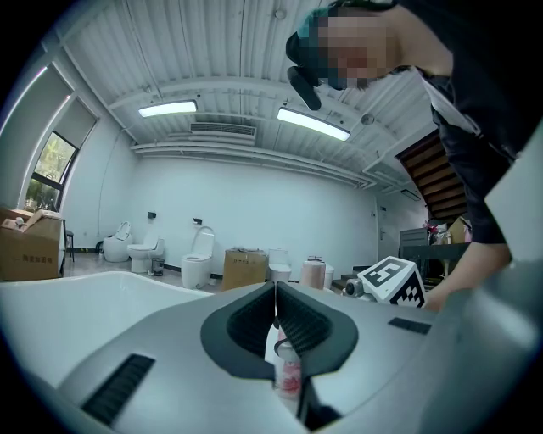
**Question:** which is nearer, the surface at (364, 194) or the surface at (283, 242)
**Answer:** The surface at (283, 242)

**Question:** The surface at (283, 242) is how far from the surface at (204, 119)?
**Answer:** 10.5 feet

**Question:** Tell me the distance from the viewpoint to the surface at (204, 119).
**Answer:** 7.0 feet

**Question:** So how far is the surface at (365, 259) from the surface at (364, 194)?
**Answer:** 6.5 feet

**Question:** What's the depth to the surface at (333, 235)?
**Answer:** 9.9 feet

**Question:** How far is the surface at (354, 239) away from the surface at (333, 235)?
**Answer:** 2.4 feet

